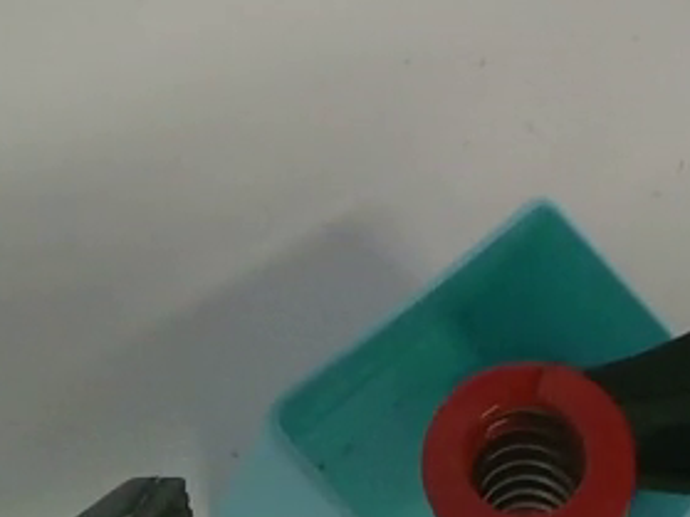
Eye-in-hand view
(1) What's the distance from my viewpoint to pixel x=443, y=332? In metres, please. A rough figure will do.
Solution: Somewhere near 0.37 meters.
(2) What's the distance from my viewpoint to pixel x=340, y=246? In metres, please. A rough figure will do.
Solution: Somewhere near 0.38 meters.
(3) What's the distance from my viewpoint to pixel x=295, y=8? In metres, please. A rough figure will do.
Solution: Somewhere near 0.44 meters.
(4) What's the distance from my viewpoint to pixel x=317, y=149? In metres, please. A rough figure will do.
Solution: Somewhere near 0.40 meters.
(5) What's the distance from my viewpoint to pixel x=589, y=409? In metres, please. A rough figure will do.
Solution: Somewhere near 0.14 meters.
